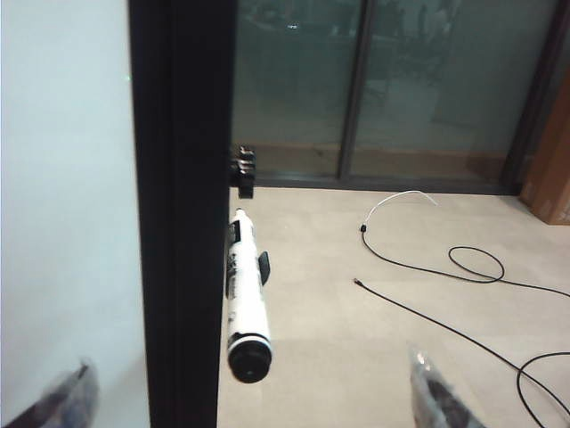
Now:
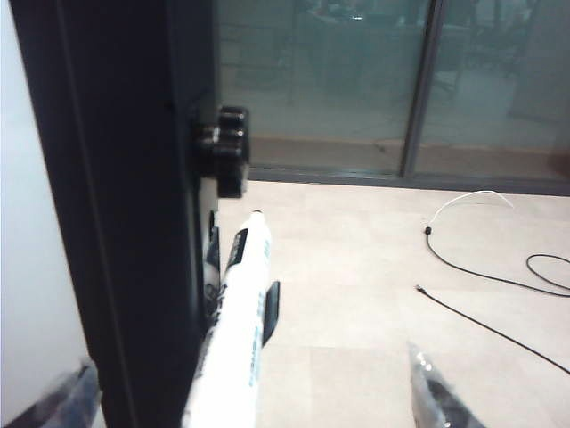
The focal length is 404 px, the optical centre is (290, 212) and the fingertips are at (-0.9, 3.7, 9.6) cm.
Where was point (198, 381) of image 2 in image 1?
[234, 300]
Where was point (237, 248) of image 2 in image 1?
[234, 232]
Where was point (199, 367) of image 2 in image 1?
[232, 294]
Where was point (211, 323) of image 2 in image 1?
[232, 273]
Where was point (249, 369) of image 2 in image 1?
[259, 294]
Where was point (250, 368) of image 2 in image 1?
[260, 294]
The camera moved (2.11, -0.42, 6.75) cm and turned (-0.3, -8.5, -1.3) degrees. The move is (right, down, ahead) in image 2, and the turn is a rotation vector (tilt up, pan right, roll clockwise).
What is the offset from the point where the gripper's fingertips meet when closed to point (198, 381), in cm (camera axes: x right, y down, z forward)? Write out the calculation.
Match in image 1: (234, 300)
Lens distortion: small
Without the rotation = (234, 300) rotated by (0.3, 8.5, 1.3) degrees = (292, 296)
Shift in x = 292 - 198 = 94 px
Pixels from centre = 292 - 290 = 2 px
Depth = (focal length × move right - pixels from centre × move ahead) / shift = (404 × 2.11 - 2 × 6.75) / 94 = (852.44 - 13.5) / 94 = 838.94 / 94 = 8.9 cm
Right of the camera = (x - centre x) × depth / focal length = (198 - 290) × 8.9 / 404 = -2.0 cm
Down from the camera = (y - centre y) × depth / focal length = (381 - 212) × 8.9 / 404 = 3.7 cm
Offset = (right, down, depth) - fingertips = (-2.0, 3.7, 8.9) - (-0.9, 3.7, 9.6) = (-1.1, 0.0, -0.7) cm
Would closing now pinch that exact spot? yes
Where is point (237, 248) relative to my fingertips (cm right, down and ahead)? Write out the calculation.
Match in image 1: (234, 232)
Lens distortion: small
Without the rotation = (234, 232) rotated by (0.3, 8.5, 1.3) degrees = (294, 229)
Shift in x = 294 - 237 = 57 px
Pixels from centre = 294 - 290 = 4 px
Depth = (focal length × move right - pixels from centre × move ahead) / shift = (404 × 2.11 - 4 × 6.75) / 57 = (852.44 - 27) / 57 = 825.44 / 57 = 14.5 cm
Right of the camera = (x - centre x) × depth / focal length = (237 - 290) × 14.5 / 404 = -1.9 cm
Down from the camera = (y - centre y) × depth / focal length = (248 - 212) × 14.5 / 404 = 1.3 cm
Offset = (right, down, depth) - fingertips = (-1.9, 1.3, 14.5) - (-0.9, 3.7, 9.6) = (-1.0, -2.4, 4.9) cm
Would closing now pinch that exact spot? no
